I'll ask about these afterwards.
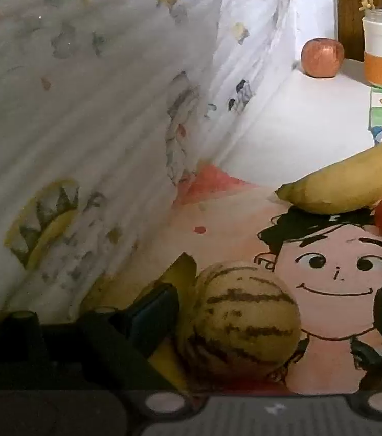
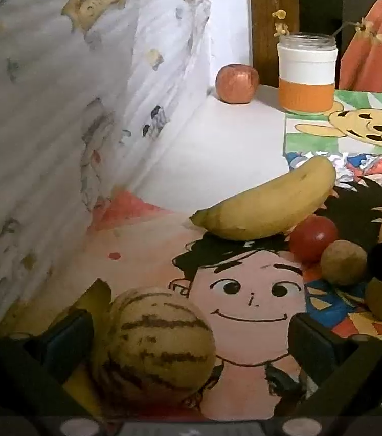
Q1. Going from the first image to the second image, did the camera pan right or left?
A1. Right.

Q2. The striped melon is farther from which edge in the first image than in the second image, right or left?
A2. Left.

